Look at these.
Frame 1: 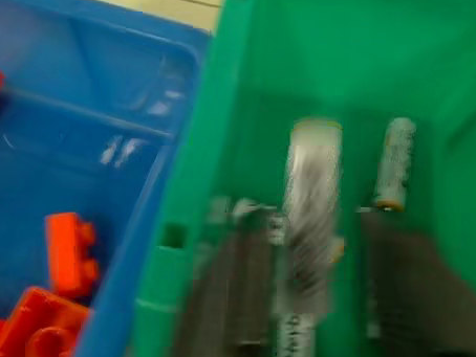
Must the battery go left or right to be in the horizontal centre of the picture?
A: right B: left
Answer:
B: left
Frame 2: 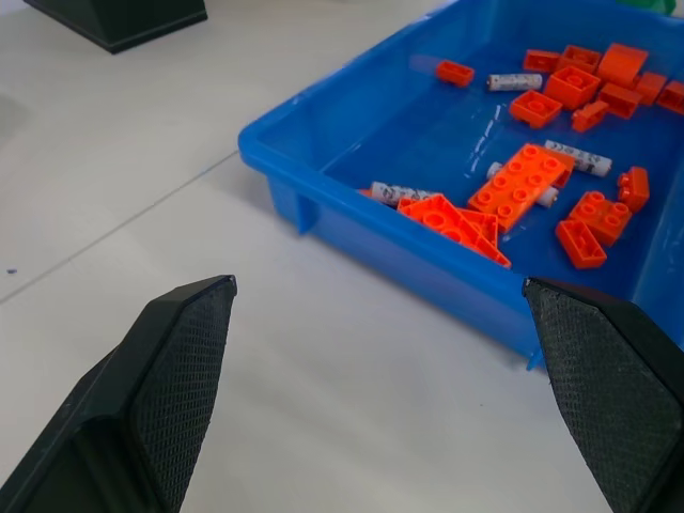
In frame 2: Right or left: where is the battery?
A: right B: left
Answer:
A: right
